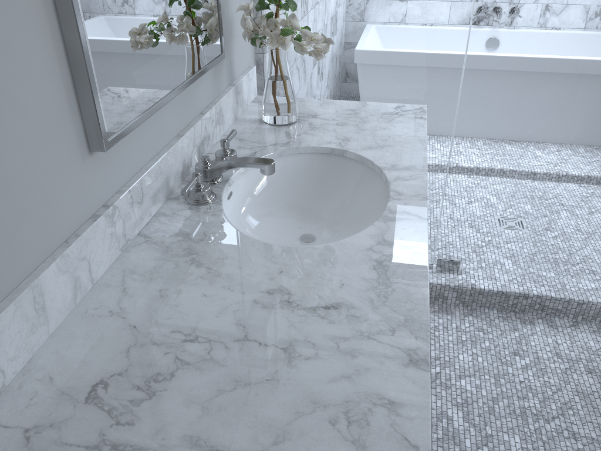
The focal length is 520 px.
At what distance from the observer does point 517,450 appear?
166cm

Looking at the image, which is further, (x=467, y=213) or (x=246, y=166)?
(x=467, y=213)

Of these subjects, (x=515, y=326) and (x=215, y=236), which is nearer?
(x=215, y=236)

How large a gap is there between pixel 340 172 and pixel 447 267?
100cm

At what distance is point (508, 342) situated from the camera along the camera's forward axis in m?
2.06

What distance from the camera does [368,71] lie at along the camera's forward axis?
199 inches

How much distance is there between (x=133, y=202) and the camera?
3.60ft

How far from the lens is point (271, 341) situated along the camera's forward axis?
2.79 feet

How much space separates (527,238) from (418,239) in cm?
305

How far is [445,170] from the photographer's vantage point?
176 inches

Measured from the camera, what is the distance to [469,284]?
2.20 meters

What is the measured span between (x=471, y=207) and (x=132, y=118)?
3.48m

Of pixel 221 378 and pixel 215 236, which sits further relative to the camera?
pixel 215 236

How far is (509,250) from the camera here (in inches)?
148

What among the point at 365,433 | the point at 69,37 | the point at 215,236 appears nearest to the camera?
the point at 365,433

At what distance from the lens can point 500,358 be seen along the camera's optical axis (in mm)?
1987

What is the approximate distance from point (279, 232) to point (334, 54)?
442 centimetres

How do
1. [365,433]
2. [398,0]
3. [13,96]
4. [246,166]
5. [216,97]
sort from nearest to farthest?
[365,433]
[13,96]
[246,166]
[216,97]
[398,0]

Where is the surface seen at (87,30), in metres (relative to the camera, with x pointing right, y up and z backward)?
(-0.36, 0.33, -0.87)

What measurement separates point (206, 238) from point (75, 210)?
0.28 meters

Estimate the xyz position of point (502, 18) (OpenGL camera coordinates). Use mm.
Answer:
(2004, 2051, -5159)

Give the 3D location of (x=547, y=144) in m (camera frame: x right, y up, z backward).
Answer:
(2.16, 0.71, -4.55)

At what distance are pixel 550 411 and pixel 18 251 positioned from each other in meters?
1.72
